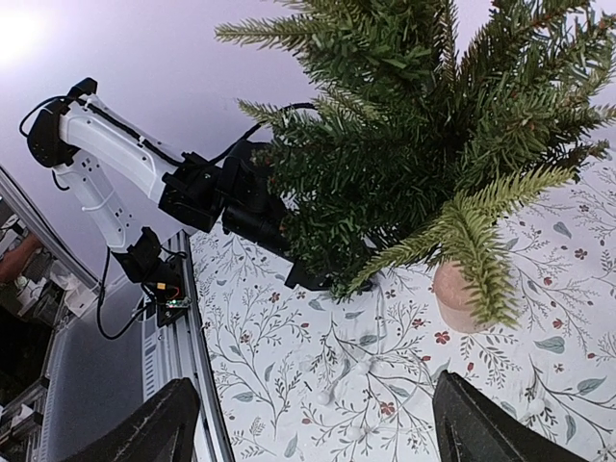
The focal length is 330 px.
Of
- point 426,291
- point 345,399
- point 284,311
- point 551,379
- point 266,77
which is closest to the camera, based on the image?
point 551,379

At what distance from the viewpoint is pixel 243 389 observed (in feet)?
1.266

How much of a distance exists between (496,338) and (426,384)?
8.7cm

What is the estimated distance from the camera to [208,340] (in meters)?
0.479

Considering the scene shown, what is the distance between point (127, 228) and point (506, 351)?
1.894 ft

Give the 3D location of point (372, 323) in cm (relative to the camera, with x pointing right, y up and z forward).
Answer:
(7.6, -11.4, 37.9)

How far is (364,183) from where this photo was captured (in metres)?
0.197

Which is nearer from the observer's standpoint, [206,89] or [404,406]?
[404,406]

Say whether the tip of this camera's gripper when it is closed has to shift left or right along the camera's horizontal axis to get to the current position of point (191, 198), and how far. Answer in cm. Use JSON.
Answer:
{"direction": "left", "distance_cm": 14.0}

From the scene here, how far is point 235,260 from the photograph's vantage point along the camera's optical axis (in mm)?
606

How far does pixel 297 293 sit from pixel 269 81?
523 mm

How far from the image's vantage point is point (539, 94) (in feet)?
0.404

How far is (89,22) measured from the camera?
503 millimetres

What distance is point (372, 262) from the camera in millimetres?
161

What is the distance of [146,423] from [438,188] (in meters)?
0.201

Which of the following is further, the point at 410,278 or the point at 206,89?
the point at 206,89

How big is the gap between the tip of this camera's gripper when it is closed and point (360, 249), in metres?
0.095

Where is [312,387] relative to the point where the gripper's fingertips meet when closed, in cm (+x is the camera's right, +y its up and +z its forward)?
(0.2, -13.0, 25.6)

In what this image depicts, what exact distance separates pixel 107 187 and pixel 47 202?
13.95 inches

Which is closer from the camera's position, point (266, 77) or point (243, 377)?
point (243, 377)

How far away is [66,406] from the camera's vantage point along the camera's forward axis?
49.6 cm

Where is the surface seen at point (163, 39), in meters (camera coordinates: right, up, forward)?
(-0.324, 0.418, 0.593)

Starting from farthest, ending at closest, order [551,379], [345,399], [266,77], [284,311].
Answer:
[266,77] → [284,311] → [345,399] → [551,379]

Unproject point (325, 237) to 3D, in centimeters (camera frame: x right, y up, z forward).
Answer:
(0.9, -0.4, 17.4)

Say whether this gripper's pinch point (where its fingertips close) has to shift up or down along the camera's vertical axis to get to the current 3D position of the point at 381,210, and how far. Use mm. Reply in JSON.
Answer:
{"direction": "up", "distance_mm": 63}

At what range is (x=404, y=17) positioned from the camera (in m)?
0.136

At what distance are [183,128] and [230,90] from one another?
141mm
